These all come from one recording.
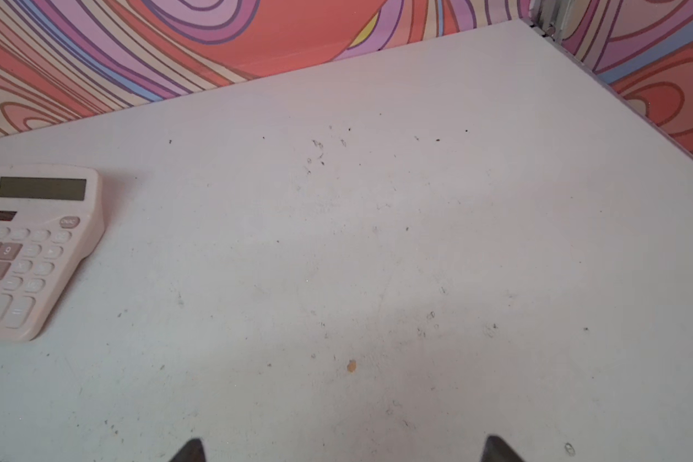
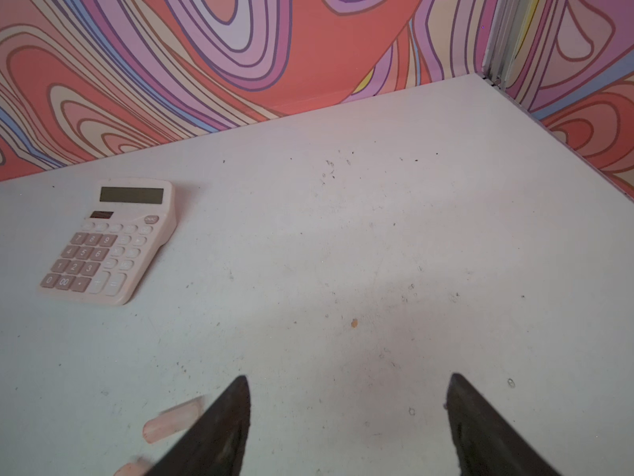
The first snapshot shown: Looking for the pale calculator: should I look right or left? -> left
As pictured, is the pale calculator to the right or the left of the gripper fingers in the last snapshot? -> left
